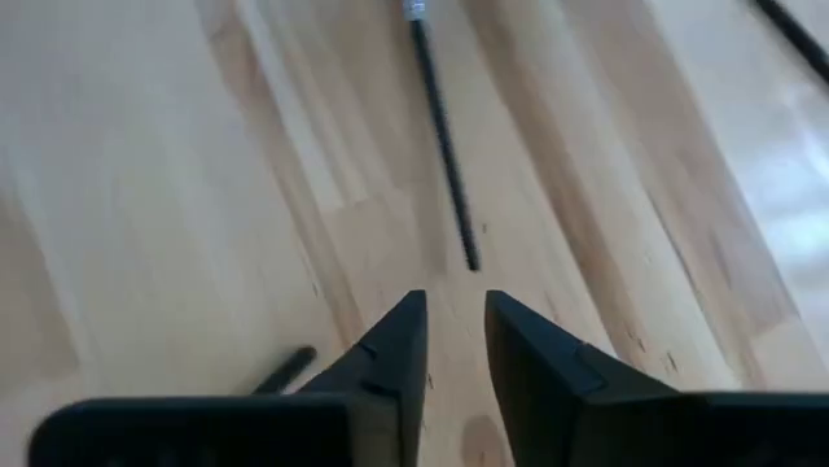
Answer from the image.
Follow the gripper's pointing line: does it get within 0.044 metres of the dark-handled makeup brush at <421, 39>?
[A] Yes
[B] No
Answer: [B]
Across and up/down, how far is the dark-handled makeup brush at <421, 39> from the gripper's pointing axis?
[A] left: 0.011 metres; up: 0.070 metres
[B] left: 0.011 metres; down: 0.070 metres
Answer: [A]
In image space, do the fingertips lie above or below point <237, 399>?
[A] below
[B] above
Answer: [B]
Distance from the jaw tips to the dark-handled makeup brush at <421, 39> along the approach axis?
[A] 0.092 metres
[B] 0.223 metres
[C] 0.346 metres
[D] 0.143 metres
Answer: [A]
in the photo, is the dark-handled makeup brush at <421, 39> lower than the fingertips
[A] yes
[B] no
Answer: [B]
